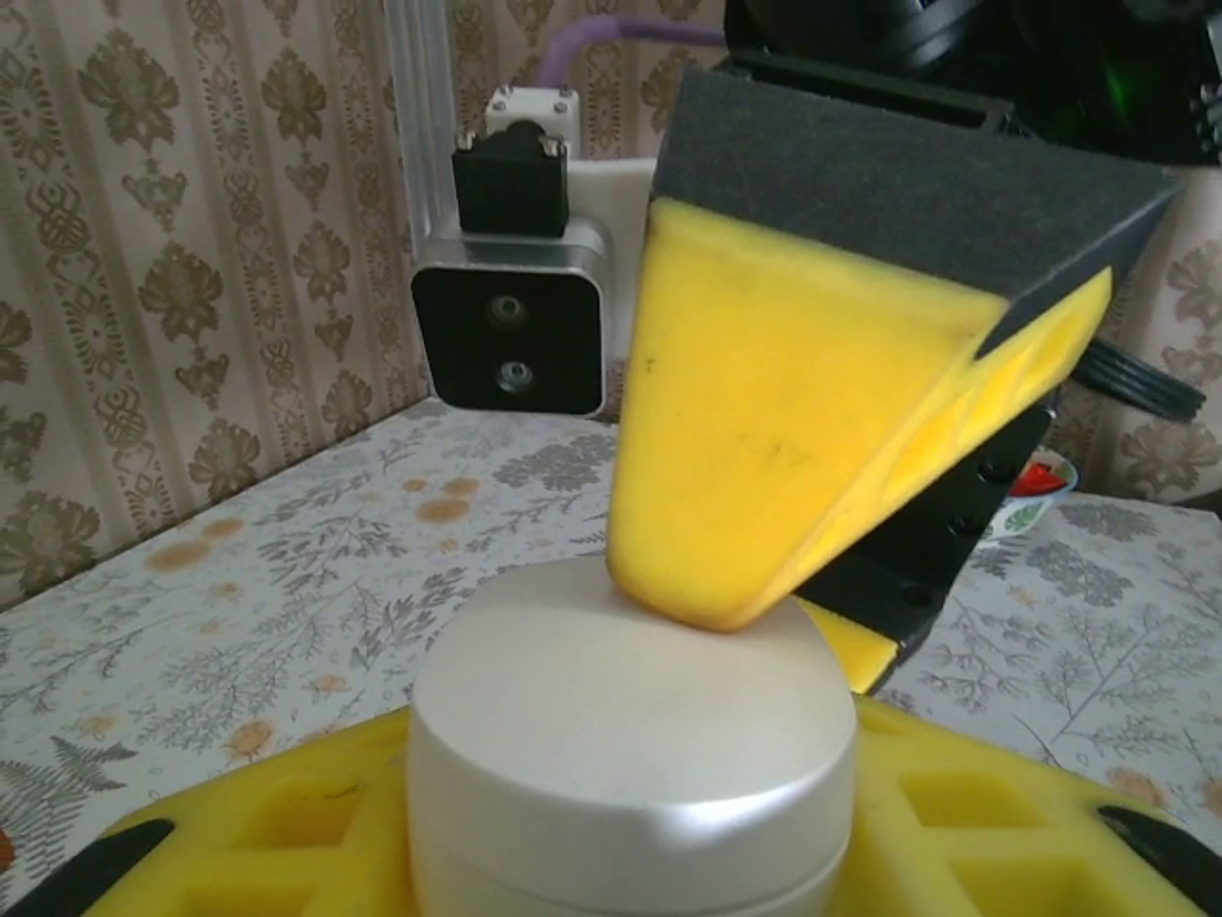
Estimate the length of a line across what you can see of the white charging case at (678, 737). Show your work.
Physical size ≈ 3.5 cm
Endpoints: (411, 737), (852, 737)
Size in the image = 852 − 411 = 441 px
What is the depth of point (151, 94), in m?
0.51
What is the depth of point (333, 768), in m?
0.07
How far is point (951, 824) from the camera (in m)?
0.07
